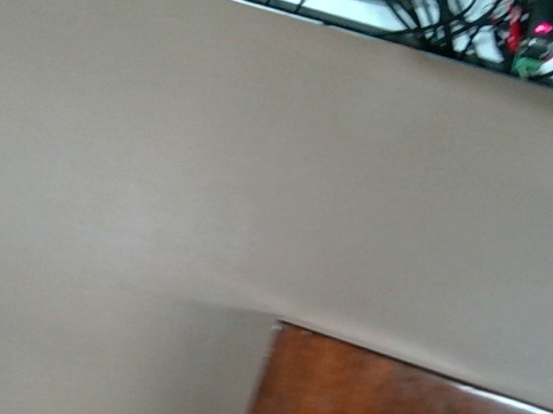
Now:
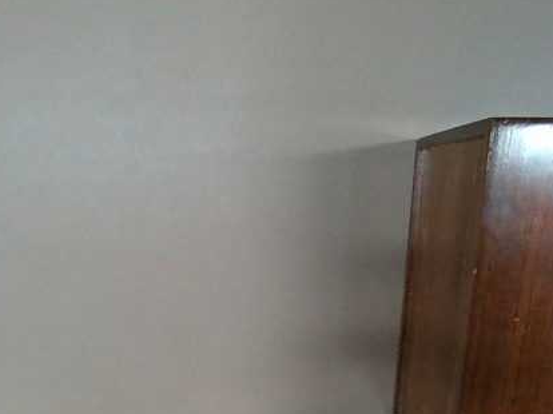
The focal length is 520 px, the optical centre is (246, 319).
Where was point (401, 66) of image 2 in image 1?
[287, 250]
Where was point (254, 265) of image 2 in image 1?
[114, 378]
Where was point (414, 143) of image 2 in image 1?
[283, 317]
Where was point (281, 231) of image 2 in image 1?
[146, 356]
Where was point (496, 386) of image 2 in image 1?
out of view
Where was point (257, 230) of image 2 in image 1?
[126, 348]
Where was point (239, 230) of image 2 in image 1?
[111, 343]
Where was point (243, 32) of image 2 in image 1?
[164, 182]
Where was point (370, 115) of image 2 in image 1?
[251, 282]
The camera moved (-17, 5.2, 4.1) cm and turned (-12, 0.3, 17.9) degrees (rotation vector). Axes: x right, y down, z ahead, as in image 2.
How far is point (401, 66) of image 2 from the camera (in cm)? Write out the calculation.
Same point in image 1: (287, 250)
Lens distortion: small
With the camera's turn undone = (287, 250) rotated by (12, -0.3, -17.9) degrees = (244, 127)
Shift in x = 244 - 401 = -157 px
Pixels from centre = 244 - 246 = -2 px
Depth = (focal length * move right - pixels from centre * move ahead) / shift = (520 * (-17) - (-2) * 4.1) / (-157) = (-8840 - (-8.2)) / (-157) = -8831.8 / (-157) = 56.3 cm
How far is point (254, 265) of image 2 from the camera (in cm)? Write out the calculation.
Same point in image 1: (114, 378)
Lens distortion: small
With the camera's turn undone = (114, 378) rotated by (12, -0.3, -17.9) degrees = (120, 308)
Shift in x = 120 - 254 = -134 px
Pixels from centre = 120 - 246 = -126 px
Depth = (focal length * move right - pixels from centre * move ahead) / shift = (520 * (-17) - (-126) * 4.1) / (-134) = (-8840 - (-516.6)) / (-134) = -8323.4 / (-134) = 62.1 cm
